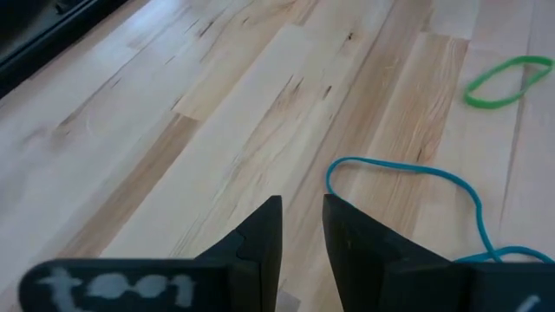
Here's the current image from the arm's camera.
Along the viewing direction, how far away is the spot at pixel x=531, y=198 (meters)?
about 0.172 m
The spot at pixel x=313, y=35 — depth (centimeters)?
about 28.3 cm
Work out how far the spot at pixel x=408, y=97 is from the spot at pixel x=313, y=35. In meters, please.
about 0.117 m
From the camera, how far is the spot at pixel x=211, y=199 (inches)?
about 7.8 in
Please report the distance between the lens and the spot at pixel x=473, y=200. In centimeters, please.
about 17.6 cm
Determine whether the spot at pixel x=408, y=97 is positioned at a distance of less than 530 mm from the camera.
yes
